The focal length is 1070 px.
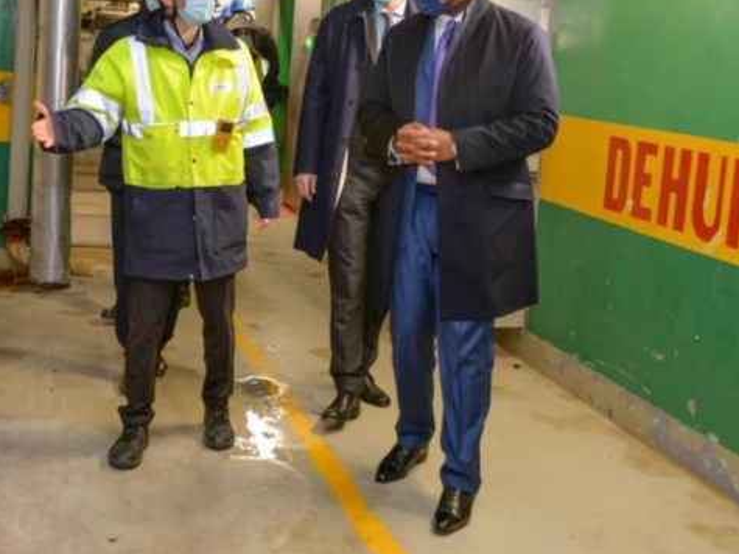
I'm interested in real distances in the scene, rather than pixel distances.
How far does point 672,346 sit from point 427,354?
4.12 ft

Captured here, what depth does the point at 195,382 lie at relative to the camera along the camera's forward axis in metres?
4.93

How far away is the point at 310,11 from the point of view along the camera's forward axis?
9840mm

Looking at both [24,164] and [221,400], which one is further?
[24,164]

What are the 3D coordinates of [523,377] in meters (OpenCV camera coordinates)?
(0.77, 0.50, 5.48)

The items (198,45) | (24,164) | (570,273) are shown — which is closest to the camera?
(198,45)

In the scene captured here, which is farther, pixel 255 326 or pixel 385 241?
pixel 255 326

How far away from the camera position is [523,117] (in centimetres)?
338

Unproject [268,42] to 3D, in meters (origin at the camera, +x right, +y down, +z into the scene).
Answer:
(-0.74, -1.70, 7.68)

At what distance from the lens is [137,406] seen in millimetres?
3946

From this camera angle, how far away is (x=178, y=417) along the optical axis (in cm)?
445

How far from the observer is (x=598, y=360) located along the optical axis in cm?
506

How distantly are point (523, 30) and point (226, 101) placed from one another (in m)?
1.10

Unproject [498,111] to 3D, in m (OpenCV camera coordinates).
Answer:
(0.41, -0.53, 3.45)

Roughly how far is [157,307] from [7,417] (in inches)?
37.1

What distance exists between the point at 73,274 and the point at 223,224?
11.3 ft

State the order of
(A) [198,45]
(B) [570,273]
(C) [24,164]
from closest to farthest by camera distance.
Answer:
(A) [198,45], (B) [570,273], (C) [24,164]

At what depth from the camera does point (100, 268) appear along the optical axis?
728 cm

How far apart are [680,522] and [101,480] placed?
80.3 inches

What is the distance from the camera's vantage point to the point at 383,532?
3.56 metres

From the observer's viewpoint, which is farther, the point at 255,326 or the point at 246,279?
the point at 246,279

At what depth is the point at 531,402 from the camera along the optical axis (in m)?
5.07

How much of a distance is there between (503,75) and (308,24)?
6.70m
